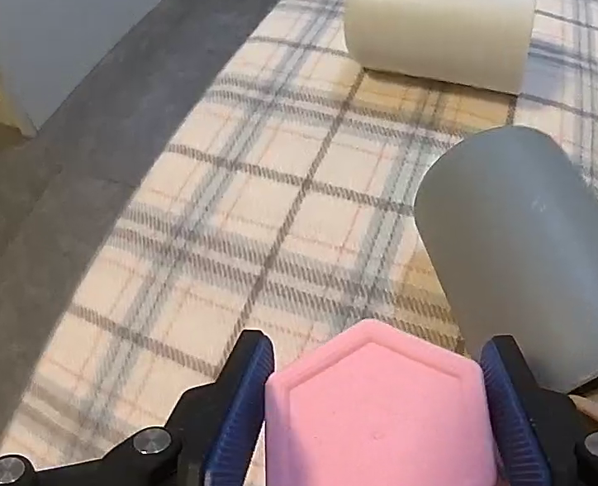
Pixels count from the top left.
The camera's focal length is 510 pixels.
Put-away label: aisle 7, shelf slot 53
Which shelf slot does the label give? The label gives shelf slot 53.
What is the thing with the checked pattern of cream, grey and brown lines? It is a plaid cloth spread over a surface.
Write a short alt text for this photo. Robot gripper above a plaid cloth with cylinders
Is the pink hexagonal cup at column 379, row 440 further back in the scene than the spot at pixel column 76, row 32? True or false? false
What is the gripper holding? A pink hexagonal object
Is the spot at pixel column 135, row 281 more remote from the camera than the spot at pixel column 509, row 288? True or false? true
